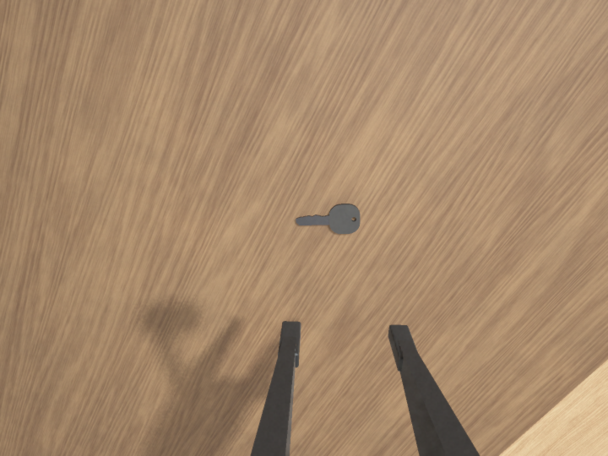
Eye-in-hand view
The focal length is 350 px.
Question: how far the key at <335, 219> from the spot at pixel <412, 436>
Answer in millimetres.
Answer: Around 261 mm.

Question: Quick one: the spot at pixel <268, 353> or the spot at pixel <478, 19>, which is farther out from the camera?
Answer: The spot at pixel <268, 353>.

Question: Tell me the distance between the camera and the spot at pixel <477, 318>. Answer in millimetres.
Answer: Around 314 mm.

